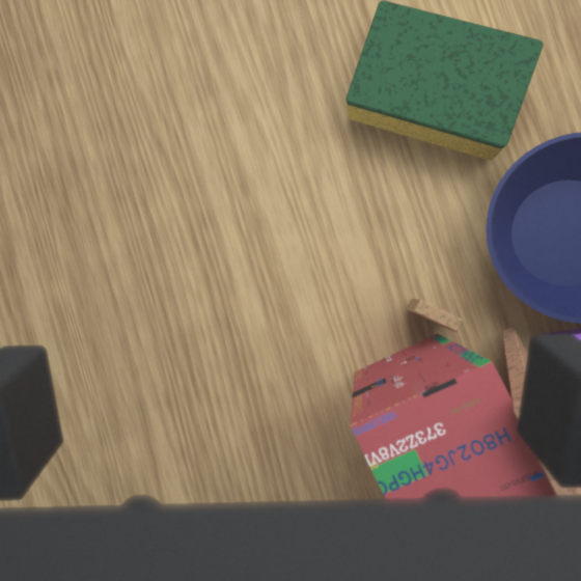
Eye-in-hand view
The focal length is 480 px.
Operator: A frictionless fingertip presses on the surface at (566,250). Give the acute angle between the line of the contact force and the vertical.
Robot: 0°
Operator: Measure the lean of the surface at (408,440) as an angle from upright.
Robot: 90°
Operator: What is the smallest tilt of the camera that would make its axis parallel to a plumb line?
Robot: 8°
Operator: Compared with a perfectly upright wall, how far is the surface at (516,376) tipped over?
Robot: 0°
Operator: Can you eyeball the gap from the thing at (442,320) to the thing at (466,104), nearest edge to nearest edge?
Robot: 4.5 inches
